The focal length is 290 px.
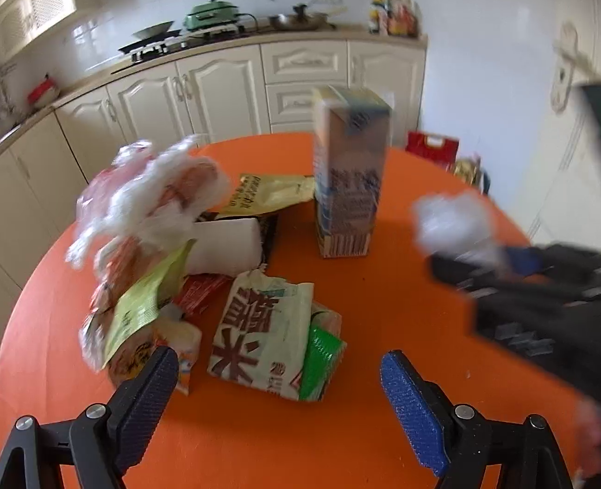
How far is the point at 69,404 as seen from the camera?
0.178 m

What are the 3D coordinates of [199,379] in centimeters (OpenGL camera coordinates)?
(-7.5, -10.0, -19.9)

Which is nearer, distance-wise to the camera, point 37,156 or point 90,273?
point 90,273

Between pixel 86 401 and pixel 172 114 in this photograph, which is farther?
pixel 172 114

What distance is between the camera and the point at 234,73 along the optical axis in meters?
1.347

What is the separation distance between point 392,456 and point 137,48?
1981mm

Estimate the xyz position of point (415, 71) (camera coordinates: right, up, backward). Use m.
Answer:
(0.630, 0.952, -1.345)

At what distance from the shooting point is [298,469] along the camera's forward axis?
154 millimetres

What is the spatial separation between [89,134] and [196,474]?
78.62 inches

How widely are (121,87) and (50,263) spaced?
1509 millimetres

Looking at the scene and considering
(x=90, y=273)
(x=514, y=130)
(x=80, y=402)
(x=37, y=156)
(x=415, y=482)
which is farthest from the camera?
(x=37, y=156)

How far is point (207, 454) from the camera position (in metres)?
0.161

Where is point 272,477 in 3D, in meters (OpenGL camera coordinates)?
(-0.016, -0.150, -0.151)

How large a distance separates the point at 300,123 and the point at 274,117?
0.481 feet

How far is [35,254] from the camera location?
3.907ft

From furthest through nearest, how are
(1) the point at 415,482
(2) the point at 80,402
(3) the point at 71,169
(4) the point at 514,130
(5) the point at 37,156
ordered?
(3) the point at 71,169 → (5) the point at 37,156 → (4) the point at 514,130 → (2) the point at 80,402 → (1) the point at 415,482

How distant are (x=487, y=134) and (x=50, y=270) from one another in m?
1.360

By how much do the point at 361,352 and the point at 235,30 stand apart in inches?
72.81

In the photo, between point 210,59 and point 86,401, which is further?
point 210,59

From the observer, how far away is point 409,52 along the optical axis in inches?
50.17

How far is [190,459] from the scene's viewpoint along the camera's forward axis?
15.8cm

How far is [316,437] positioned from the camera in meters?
0.170

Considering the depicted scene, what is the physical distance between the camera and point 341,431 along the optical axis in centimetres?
17.3
